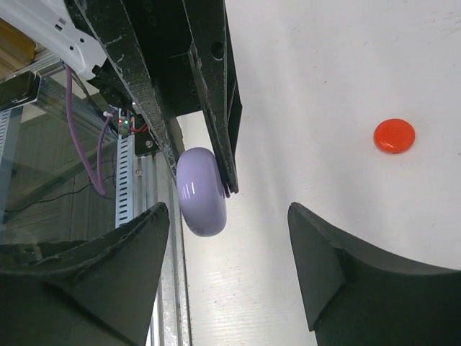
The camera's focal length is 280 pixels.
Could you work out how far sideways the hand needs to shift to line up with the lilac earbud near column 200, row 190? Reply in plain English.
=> It's 14mm to the left.
